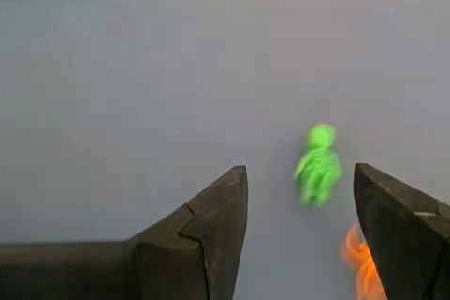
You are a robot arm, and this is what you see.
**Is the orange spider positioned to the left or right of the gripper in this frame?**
right

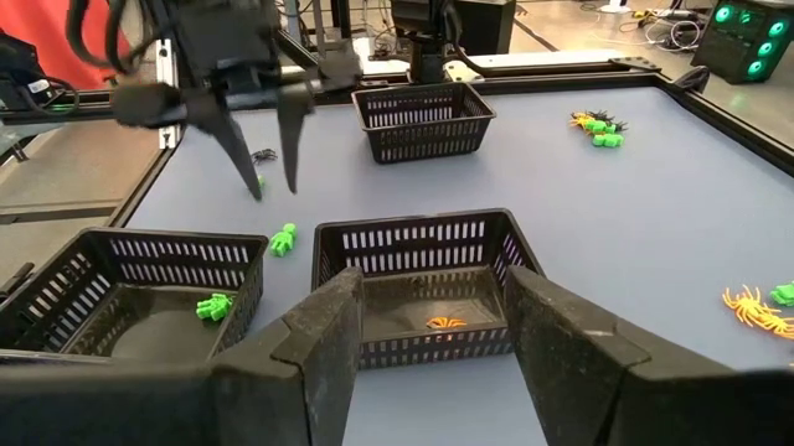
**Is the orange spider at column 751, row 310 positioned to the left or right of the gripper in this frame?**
right

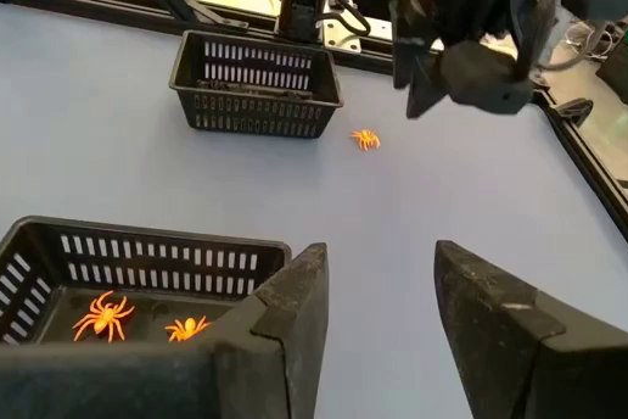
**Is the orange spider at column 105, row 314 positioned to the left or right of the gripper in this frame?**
left

